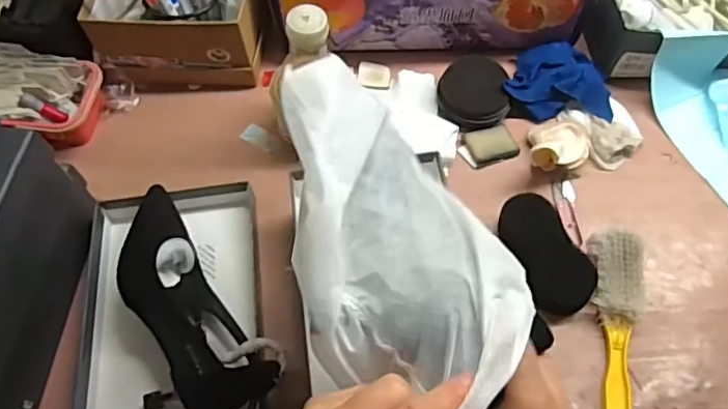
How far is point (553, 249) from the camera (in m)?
0.60
